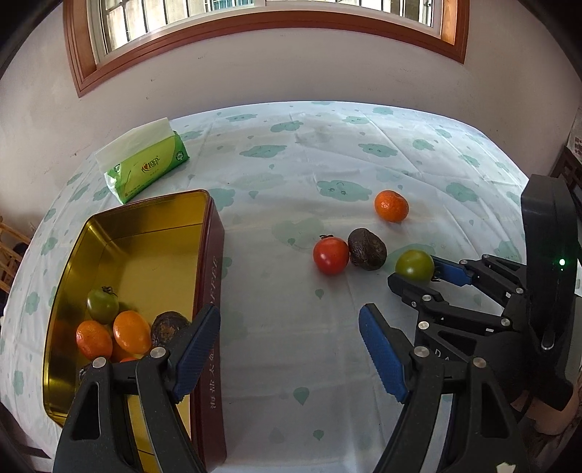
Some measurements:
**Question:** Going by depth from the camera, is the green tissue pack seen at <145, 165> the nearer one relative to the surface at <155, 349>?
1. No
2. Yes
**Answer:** 1. No

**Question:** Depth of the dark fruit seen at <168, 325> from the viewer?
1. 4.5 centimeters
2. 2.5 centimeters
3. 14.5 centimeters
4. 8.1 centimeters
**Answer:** 3. 14.5 centimeters

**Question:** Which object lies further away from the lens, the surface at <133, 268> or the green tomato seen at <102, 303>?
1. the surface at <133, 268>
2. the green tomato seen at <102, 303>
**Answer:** 1. the surface at <133, 268>

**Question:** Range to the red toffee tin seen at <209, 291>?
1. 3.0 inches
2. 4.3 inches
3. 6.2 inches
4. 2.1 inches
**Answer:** 3. 6.2 inches

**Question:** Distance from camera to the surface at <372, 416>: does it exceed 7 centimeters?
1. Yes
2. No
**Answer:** 1. Yes

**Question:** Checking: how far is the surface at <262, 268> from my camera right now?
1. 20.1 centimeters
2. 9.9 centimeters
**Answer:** 1. 20.1 centimeters

